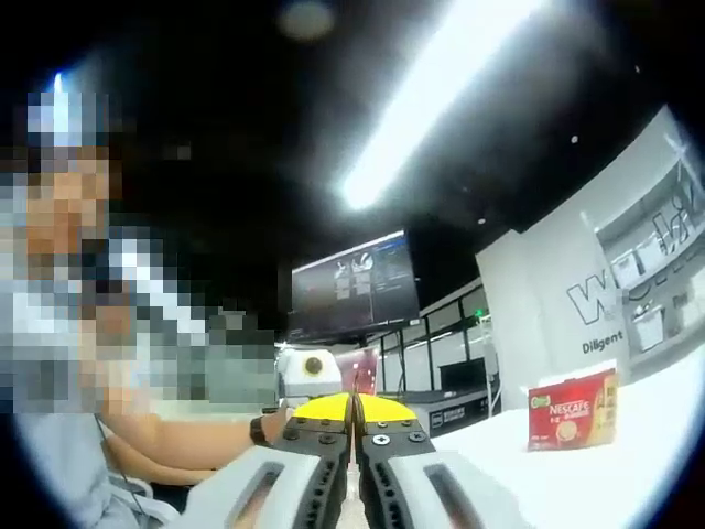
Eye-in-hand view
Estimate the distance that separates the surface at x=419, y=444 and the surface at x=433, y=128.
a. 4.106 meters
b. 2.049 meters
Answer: b
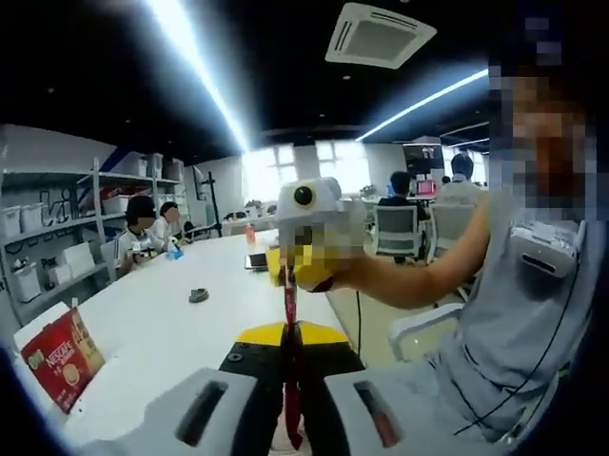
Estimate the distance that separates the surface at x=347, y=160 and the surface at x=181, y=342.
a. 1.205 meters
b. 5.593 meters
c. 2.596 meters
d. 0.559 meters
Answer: b
